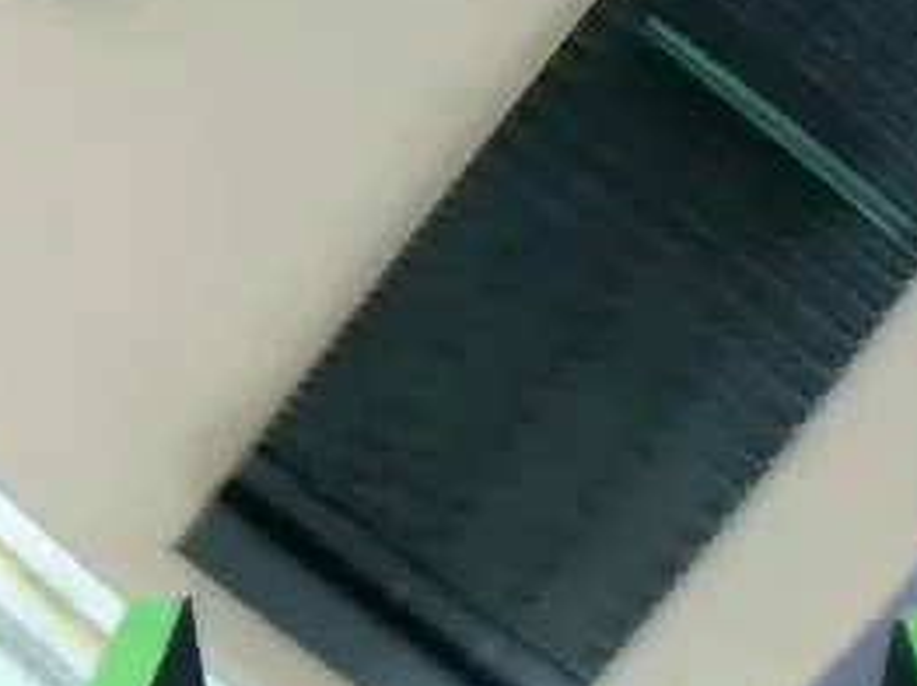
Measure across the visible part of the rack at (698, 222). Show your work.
Physical span ≈ 17.3 cm
Edge pixels: (527, 92), (856, 348)
Span in pixels = √((856 − 527)² + (348 − 92)²) = 417 px
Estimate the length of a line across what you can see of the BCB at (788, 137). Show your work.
Physical span ≈ 13.9 cm
Edge pixels: (650, 23), (906, 234)
Span in pixels = √((906 − 650)² + (234 − 23)²) = 332 px
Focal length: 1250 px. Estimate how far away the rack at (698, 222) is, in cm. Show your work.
Distance from the camera = focal length × physical span / span in pixels = 1250 × 17.3 / 417 = 51.9 cm
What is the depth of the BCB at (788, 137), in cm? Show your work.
Distance from the camera = focal length × physical span / span in pixels = 1250 × 13.9 / 332 = 52.3 cm
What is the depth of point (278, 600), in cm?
48.3
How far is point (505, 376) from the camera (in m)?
0.506
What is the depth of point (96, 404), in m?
0.521
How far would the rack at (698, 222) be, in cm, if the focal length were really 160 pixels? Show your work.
Distance from the camera = focal length × physical span / span in pixels = 160 × 17.3 / 417 = 6.6 cm
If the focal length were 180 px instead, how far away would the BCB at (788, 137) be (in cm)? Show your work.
Distance from the camera = focal length × physical span / span in pixels = 180 × 13.9 / 332 = 7.5 cm
